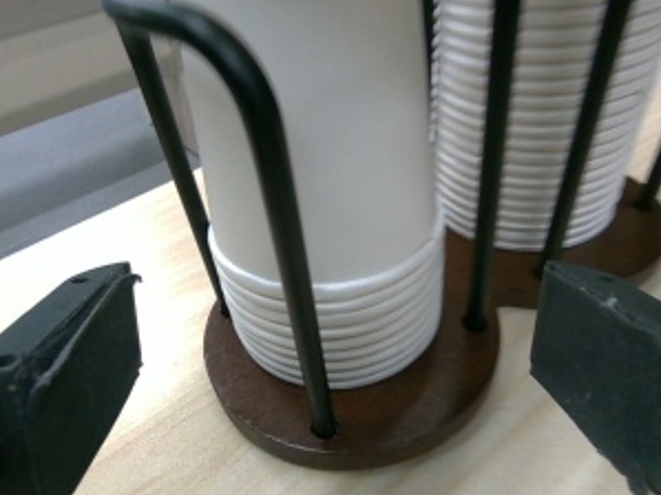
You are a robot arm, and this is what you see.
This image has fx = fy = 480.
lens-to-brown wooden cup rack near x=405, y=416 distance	143 mm.
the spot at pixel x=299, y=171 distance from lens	106 mm.
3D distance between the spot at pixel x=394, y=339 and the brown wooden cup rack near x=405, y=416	23 mm.
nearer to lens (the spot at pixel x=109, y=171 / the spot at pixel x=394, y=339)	The spot at pixel x=394, y=339.
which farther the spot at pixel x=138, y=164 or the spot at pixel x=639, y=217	The spot at pixel x=138, y=164.
